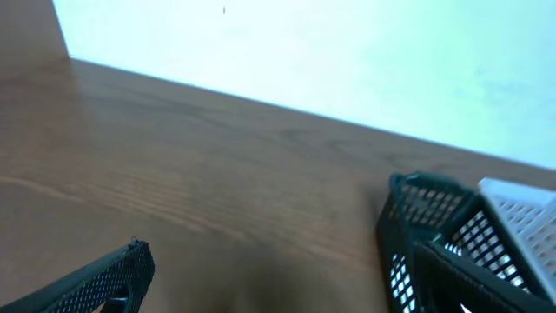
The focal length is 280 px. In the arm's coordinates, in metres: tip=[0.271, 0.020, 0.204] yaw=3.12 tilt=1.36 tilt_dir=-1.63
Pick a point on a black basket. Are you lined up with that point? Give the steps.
Black basket: pixel (434, 228)
Where the gripper would land, going straight down: below the image
Gap right in the image ≈ 0.259 m
Gap up in the image ≈ 0.197 m
Image right, in the arm's axes = (cos(yaw), sin(yaw)) = (cos(3.12), sin(3.12)) = (-1.000, 0.022)
Image up, in the arm's axes = (-sin(yaw), cos(yaw)) = (-0.022, -1.000)
Move = gap right × image right + gap up × image up = 0.259 × (-1.000, 0.022) + 0.197 × (-0.022, -1.000) = (-0.263, -0.191) m
Goal = tip + move = (0.271, 0.020) + (-0.263, -0.191) = (0.008, -0.171) m
Distance to move = √((-0.263)² + (-0.191)²) = 0.325 m
Lined up (within 0.02 m)? 0.325 ≥ 0.02, so no
